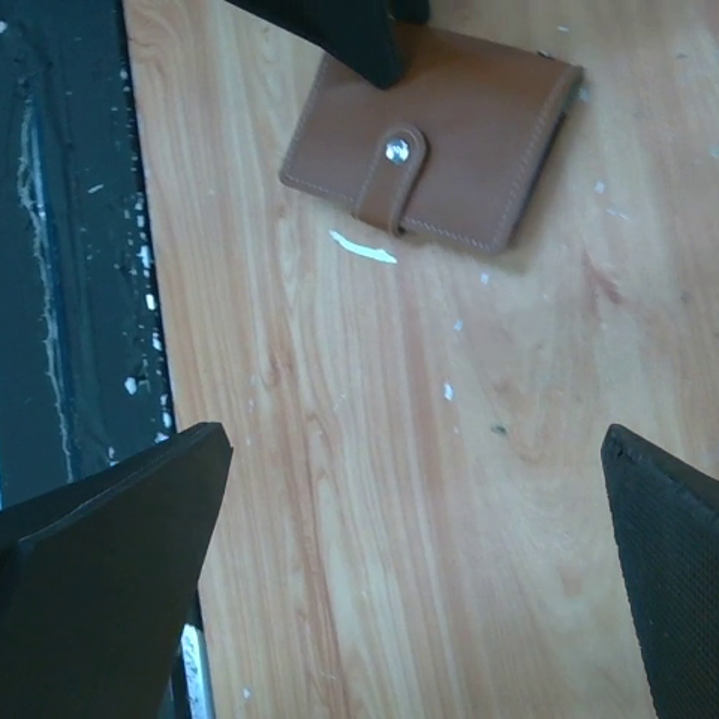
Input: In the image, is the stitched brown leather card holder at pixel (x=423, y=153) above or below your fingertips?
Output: above
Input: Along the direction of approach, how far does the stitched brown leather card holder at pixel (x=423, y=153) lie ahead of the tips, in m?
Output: 0.140 m
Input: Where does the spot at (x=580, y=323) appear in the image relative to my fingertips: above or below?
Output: above
